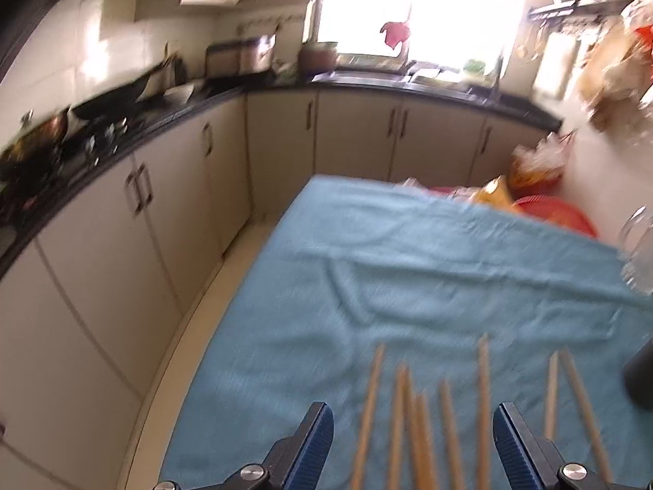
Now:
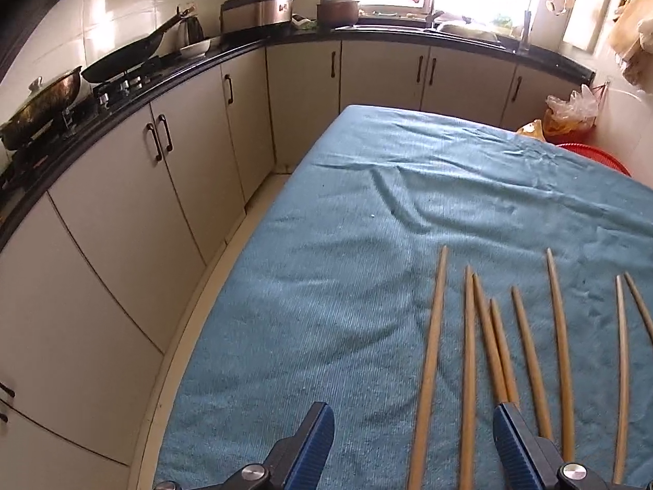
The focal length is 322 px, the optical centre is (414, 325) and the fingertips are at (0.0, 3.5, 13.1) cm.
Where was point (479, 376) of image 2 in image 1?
[404, 461]
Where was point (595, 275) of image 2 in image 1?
[530, 355]
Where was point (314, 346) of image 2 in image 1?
[268, 435]
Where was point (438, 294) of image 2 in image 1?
[371, 391]
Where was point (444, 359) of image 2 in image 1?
[374, 447]
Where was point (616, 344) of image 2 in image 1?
[541, 424]
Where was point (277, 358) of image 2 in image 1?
[239, 443]
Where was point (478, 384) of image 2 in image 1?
[404, 467]
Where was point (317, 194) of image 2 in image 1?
[275, 286]
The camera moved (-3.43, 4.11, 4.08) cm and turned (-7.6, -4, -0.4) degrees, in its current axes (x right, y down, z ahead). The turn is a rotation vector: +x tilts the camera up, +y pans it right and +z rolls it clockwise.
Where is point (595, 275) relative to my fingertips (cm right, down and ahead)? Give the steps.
In image 1: (530, 355)
Lens distortion: too large to triangulate
Estimated depth ≈ 28.4 cm
Right of the camera ≈ 18.3 cm
Down from the camera ≈ -5.0 cm
From the fingertips = (right, down, depth) - fingertips = (18.3, -5.0, 28.4) - (0.0, 3.5, 13.1) = (18.3, -8.5, 15.3) cm
Between the fingers? no
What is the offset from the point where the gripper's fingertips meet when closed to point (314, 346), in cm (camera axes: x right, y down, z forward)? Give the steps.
In image 1: (268, 435)
Lens distortion: too large to triangulate
Estimated depth ≈ 19.9 cm
Right of the camera ≈ -6.4 cm
Down from the camera ≈ 1.3 cm
From the fingertips = (right, down, depth) - fingertips = (-6.4, 1.3, 19.9) - (0.0, 3.5, 13.1) = (-6.4, -2.2, 6.8) cm
Between the fingers? no
